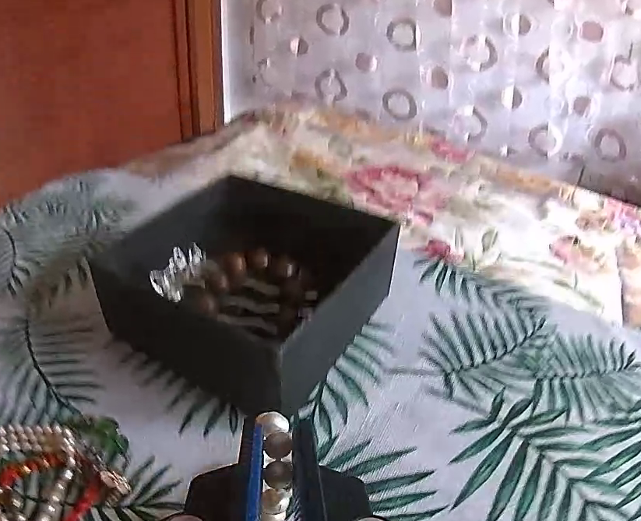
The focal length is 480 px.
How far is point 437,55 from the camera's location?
6.123 feet

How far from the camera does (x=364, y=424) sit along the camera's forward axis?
224mm

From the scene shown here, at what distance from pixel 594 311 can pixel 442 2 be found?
1.499m

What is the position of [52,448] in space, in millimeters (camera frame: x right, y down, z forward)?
(-129, 89, 193)

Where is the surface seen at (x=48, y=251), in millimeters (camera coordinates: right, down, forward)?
(-218, -12, 343)

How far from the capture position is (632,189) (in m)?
1.733

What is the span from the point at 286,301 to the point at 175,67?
123.7 centimetres

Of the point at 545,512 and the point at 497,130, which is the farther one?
the point at 497,130

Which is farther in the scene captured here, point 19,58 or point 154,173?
point 154,173

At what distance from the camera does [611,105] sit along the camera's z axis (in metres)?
1.628

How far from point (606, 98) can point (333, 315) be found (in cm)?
195.2

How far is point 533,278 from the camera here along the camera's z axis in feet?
2.777

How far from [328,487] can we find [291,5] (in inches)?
89.45

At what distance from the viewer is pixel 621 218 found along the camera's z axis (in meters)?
1.115

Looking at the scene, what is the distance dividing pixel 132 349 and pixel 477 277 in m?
0.238

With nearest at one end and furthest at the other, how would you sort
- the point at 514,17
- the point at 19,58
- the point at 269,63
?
the point at 19,58 < the point at 514,17 < the point at 269,63

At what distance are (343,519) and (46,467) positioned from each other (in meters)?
0.176

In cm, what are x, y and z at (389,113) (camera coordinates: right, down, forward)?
(31.4, -66.7, 208.7)

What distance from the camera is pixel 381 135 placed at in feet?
4.637

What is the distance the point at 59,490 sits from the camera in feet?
0.576

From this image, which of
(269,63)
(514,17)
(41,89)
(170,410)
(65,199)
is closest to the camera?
(170,410)

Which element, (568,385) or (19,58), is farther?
(19,58)

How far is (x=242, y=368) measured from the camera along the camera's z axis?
0.205 meters
